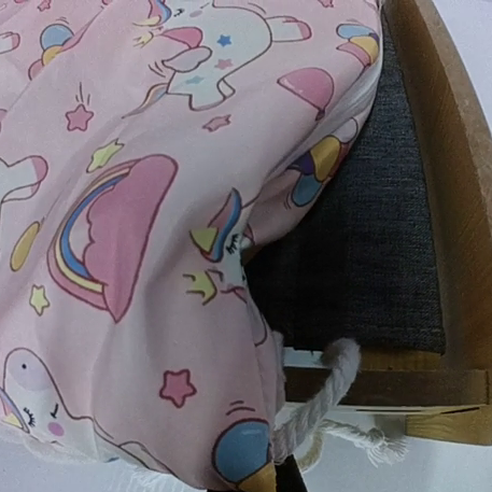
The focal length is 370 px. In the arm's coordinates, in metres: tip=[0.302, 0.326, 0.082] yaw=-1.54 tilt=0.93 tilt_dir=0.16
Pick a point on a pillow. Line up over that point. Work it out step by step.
Pillow: pixel (51, 291)
Going straight down, the gripper lands at: (289, 438)
Error right in the picture ≈ -0.050 m
Error up in the picture ≈ 0.038 m
Picture right, in the arm's axes = (cos(yaw), sin(yaw)) = (cos(-1.54), sin(-1.54)) = (0.031, -1.000)
Picture up, in the arm's axes = (-sin(yaw), cos(yaw)) = (1.000, 0.031)
Move = error right × picture right + error up × picture up = -0.050 × (0.031, -1.000) + 0.038 × (1.000, 0.031) = (0.036, 0.051) m
Goal = tip + move = (0.302, 0.326) + (0.036, 0.051) = (0.338, 0.377) m
Distance to move = √(0.036² + 0.051²) = 0.062 m
Lined up before the move (within 0.02 m)? 0.062 ≥ 0.02, so no
